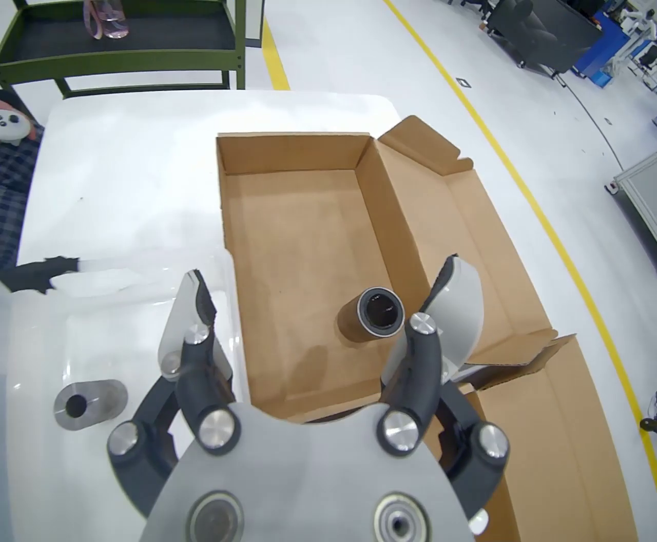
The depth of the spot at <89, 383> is 20 centimeters.
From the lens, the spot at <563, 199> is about 168 centimeters away.
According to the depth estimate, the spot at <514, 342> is 32 centimeters from the camera.
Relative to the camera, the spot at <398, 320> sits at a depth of 25 centimeters.
